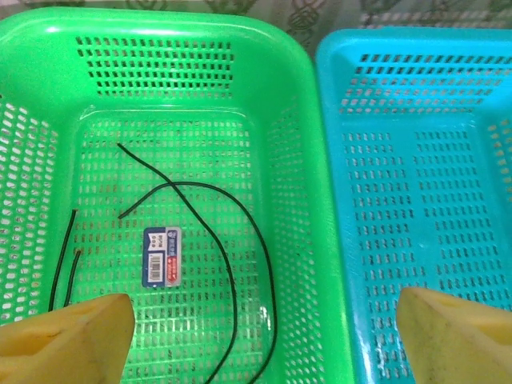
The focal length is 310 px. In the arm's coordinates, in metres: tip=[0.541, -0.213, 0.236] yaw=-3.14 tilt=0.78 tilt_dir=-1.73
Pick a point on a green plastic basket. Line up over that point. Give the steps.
Green plastic basket: pixel (210, 96)
Going straight down, the gripper lands at: (231, 297)
Offset right in the image ~ -0.025 m
Offset up in the image ~ 0.200 m
Image right, in the arm's axes = (cos(yaw), sin(yaw)) = (cos(-3.14), sin(-3.14)) = (-1.000, -0.002)
Image up, in the arm's axes = (-sin(yaw), cos(yaw)) = (0.002, -1.000)
Move = offset right * image right + offset up * image up = -0.025 * (-1.000, -0.002) + 0.200 * (0.002, -1.000) = (0.025, -0.200) m
Target = tip + move = (0.541, -0.213) + (0.025, -0.200) = (0.566, -0.413) m
Distance to move = sqrt(0.025**2 + (-0.200)**2) = 0.202 m
Lined up already (within 0.02 m)? 0.202 >= 0.02, so no
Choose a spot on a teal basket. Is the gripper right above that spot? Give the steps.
Teal basket: pixel (417, 100)
Going straight down, the gripper lands at: (231, 297)
Offset right in the image ~ 0.198 m
Offset up in the image ~ 0.202 m
Image right, in the arm's axes = (cos(yaw), sin(yaw)) = (cos(-3.14), sin(-3.14)) = (-1.000, -0.002)
Image up, in the arm's axes = (-sin(yaw), cos(yaw)) = (0.002, -1.000)
Move = offset right * image right + offset up * image up = 0.198 * (-1.000, -0.002) + 0.202 * (0.002, -1.000) = (-0.198, -0.202) m
Target = tip + move = (0.541, -0.213) + (-0.198, -0.202) = (0.343, -0.415) m
Distance to move = sqrt((-0.198)**2 + (-0.202)**2) = 0.283 m
Lined up (within 0.02 m)? 0.283 >= 0.02, so no
